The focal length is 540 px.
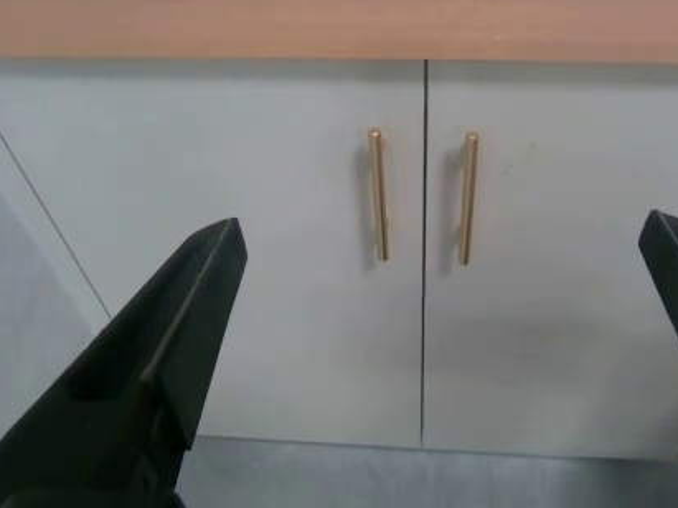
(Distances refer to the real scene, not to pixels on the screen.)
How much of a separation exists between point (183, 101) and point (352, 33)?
15.3 centimetres

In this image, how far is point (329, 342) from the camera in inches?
25.67

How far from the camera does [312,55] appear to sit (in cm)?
39.3

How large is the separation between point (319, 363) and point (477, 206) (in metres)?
0.313

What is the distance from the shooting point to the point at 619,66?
14.47 inches

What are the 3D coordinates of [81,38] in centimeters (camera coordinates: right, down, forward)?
(-18.8, -15.9, 41.5)

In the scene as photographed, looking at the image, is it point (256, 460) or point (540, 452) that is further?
point (256, 460)

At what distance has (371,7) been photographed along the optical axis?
40.4 cm

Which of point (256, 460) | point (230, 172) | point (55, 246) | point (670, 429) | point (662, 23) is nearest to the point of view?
point (662, 23)

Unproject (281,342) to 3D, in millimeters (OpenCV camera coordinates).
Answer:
(-68, 108, 663)

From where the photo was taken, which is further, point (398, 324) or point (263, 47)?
point (398, 324)

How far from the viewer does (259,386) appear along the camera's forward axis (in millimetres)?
735

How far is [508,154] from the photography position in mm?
436

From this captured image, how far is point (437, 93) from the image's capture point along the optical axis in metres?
0.406

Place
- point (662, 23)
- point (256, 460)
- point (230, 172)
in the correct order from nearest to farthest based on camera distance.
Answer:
point (662, 23) < point (230, 172) < point (256, 460)

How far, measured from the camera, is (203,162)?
0.488 m

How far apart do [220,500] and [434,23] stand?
31.75 inches

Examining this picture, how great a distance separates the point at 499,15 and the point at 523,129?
89mm

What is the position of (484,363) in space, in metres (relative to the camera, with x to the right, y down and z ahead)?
(0.182, 0.137, 0.646)

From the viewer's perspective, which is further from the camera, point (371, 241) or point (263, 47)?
point (371, 241)

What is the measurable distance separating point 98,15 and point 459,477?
0.809m

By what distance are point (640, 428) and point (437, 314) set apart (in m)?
0.387

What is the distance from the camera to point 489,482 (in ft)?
2.815
